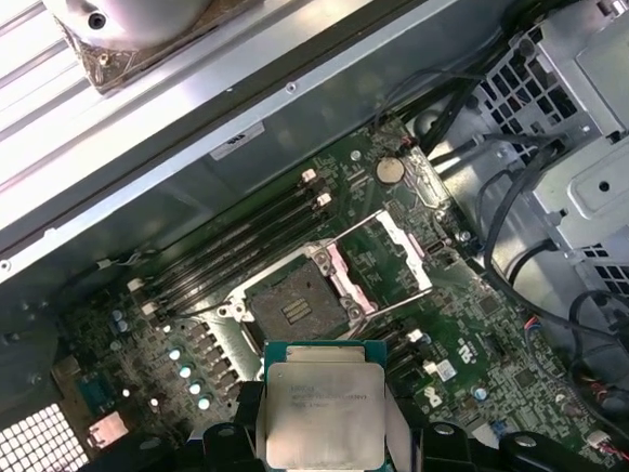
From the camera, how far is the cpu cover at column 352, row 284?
From where the picture was taken, the cpu cover at column 352, row 284 is about 12.2 in away.
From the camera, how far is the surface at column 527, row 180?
From where the picture was taken, the surface at column 527, row 180 is about 10.1 in away.
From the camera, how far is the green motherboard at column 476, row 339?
From where the picture was taken, the green motherboard at column 476, row 339 is about 12.5 in away.
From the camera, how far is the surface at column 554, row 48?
From where the picture was taken, the surface at column 554, row 48 is about 9.8 in away.
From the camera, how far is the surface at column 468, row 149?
From where the picture was taken, the surface at column 468, row 149 is about 13.4 in away.
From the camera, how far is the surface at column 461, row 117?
From where the picture was taken, the surface at column 461, row 117 is about 13.6 in away.
